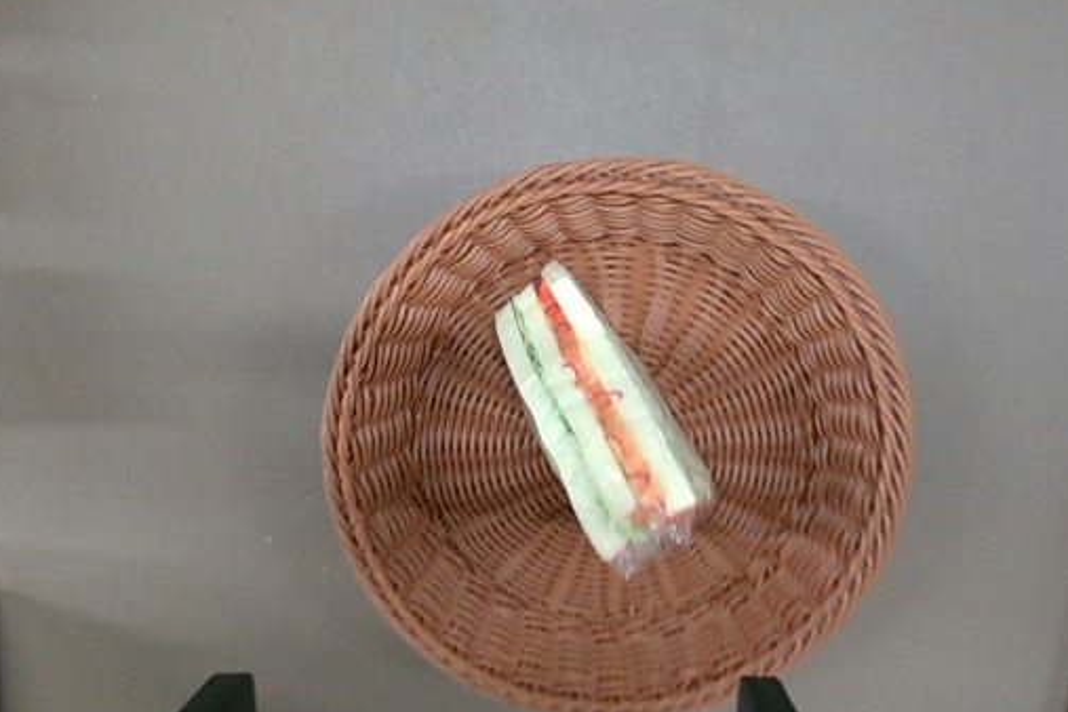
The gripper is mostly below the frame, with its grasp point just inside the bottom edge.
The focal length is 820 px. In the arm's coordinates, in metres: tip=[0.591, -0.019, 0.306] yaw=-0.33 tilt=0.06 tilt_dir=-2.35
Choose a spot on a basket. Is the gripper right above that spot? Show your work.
Basket: pixel (788, 333)
Spot straight below the gripper: (545, 442)
Error right in the picture ≈ 0.126 m
Error up in the picture ≈ 0.039 m
Picture right, in the arm's axes = (cos(yaw), sin(yaw)) = (cos(-0.33), sin(-0.33)) = (0.946, -0.324)
Picture up, in the arm's axes = (-sin(yaw), cos(yaw)) = (0.324, 0.946)
Move = error right · picture right + error up · picture up = 0.126 · (0.946, -0.324) + 0.039 · (0.324, 0.946) = (0.132, -0.004) m
New position = tip + move = (0.591, -0.019) + (0.132, -0.004) = (0.723, -0.023) m
Length of the move = √(0.132² + (-0.004)²) = 0.132 m
Lined up (within 0.02 m)? 0.132 ≥ 0.02, so no
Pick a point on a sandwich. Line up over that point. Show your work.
Sandwich: pixel (599, 424)
Spot straight below the gripper: (545, 442)
Error right in the picture ≈ 0.023 m
Error up in the picture ≈ 0.009 m
Picture right, in the arm's axes = (cos(yaw), sin(yaw)) = (cos(-0.33), sin(-0.33)) = (0.946, -0.324)
Picture up, in the arm's axes = (-sin(yaw), cos(yaw)) = (0.324, 0.946)
Move = error right · picture right + error up · picture up = 0.023 · (0.946, -0.324) + 0.009 · (0.324, 0.946) = (0.025, 0.001) m
New position = tip + move = (0.591, -0.019) + (0.025, 0.001) = (0.616, -0.018) m
Length of the move = √(0.025² + 0.001²) = 0.025 m
Lined up to begin with (within 0.02 m)? 0.025 ≥ 0.02, so no
